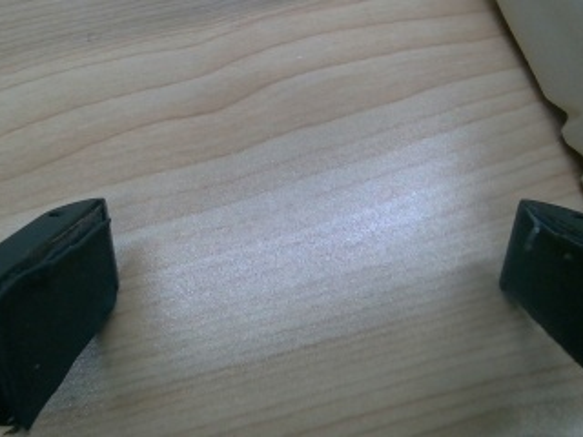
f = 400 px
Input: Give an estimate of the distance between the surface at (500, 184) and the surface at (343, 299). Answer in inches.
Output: 2.2 inches.
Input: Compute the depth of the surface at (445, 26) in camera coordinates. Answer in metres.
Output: 0.136 metres.
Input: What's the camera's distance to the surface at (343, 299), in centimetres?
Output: 10.2 centimetres.
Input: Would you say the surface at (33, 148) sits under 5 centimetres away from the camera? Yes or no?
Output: No.
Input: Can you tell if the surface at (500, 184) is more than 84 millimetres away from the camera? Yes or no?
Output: Yes.
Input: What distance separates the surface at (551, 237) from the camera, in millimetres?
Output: 75 millimetres.
